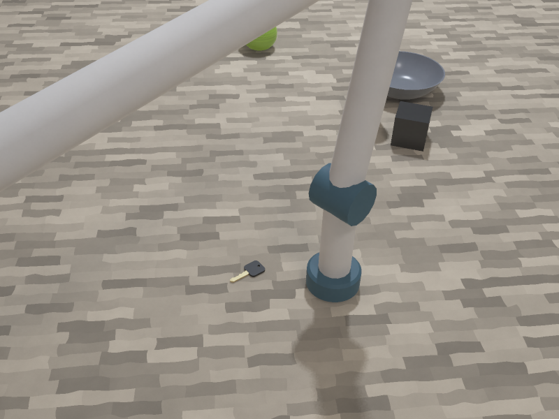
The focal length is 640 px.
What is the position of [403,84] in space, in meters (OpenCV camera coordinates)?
(0.267, -0.270, 1.373)

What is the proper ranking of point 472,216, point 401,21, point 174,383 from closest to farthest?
point 401,21 < point 174,383 < point 472,216

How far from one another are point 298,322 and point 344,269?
0.095 m

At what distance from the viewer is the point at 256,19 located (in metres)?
0.524

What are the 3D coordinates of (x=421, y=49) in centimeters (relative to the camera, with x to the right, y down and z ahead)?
(33.7, -37.8, 151.0)

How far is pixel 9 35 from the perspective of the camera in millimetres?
1515

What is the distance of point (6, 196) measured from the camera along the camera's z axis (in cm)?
105.8

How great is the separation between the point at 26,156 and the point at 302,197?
680 mm

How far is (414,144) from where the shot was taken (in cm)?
118.3

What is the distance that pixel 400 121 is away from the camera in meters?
1.162

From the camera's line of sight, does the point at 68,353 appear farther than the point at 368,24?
Yes

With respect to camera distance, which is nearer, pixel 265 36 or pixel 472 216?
pixel 472 216

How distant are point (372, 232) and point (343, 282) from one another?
0.524 ft

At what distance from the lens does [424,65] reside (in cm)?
137.9

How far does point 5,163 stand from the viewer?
42.0 centimetres

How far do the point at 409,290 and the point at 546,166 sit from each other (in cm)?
43.1

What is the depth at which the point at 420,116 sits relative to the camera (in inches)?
45.87

